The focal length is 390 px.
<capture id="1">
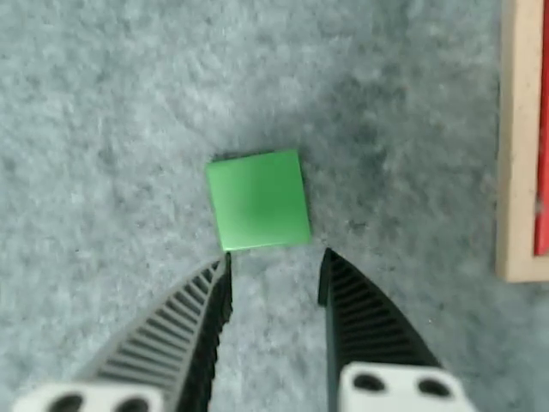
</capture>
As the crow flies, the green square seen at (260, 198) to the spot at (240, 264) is 0.032 m.
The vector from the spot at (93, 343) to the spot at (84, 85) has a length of 0.108 m.
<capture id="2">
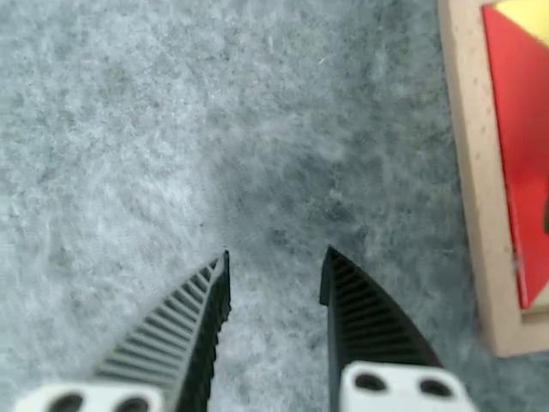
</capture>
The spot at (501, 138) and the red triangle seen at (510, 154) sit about 0.006 m from each other.
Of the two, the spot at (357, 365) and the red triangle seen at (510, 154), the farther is the red triangle seen at (510, 154).
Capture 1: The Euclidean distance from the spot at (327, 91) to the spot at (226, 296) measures 0.084 m.
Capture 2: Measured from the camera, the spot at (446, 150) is 0.130 m away.
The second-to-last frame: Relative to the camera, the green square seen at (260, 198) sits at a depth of 0.144 m.
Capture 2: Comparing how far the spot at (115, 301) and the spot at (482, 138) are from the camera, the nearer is the spot at (482, 138).
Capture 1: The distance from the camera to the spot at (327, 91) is 0.146 m.
